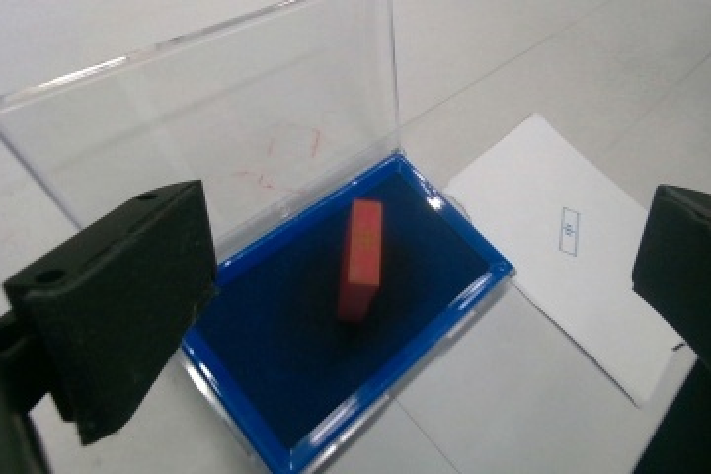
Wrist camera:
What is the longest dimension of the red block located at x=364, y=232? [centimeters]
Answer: 4.7
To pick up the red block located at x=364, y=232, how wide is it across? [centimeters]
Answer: 1.2
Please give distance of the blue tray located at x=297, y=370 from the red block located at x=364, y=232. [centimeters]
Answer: 6.1
